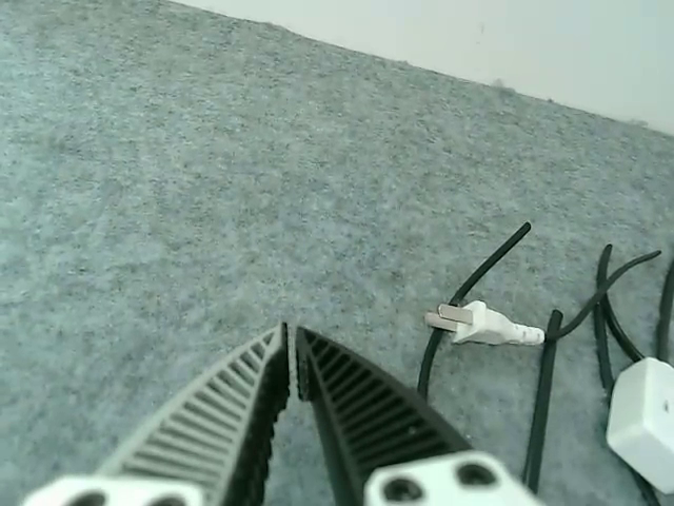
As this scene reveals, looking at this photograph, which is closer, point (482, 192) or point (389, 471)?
point (389, 471)

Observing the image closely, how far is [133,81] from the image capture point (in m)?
0.30

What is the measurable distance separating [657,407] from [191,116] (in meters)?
0.28

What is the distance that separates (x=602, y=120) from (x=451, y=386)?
0.31 metres

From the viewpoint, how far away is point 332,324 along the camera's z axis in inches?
8.44

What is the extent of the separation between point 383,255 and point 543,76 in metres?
0.25

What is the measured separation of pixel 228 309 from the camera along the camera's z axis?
208 mm

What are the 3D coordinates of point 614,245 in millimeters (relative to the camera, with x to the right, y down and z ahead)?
(171, -5, 293)

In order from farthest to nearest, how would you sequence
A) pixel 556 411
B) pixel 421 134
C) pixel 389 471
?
pixel 421 134 > pixel 556 411 > pixel 389 471

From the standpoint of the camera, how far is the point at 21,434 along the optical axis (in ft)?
0.53

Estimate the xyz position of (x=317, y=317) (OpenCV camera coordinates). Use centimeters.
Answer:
(-0.8, 2.9, 21.5)

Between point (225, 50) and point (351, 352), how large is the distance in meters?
0.30

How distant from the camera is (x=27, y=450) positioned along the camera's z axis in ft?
0.52

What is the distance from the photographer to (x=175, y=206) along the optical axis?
240mm

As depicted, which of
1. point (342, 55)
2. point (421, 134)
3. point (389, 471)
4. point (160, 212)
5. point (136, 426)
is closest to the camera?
point (389, 471)

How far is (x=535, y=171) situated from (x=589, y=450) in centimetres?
19.2

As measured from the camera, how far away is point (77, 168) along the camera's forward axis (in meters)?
0.24

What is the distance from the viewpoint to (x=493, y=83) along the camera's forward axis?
0.40 metres

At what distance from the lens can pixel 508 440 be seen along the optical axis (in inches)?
7.68

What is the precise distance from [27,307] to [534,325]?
8.97 inches

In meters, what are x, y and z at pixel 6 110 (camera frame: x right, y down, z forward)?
(-0.182, -0.079, 0.262)

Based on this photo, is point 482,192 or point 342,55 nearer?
point 482,192

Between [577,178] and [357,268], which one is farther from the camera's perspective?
[577,178]
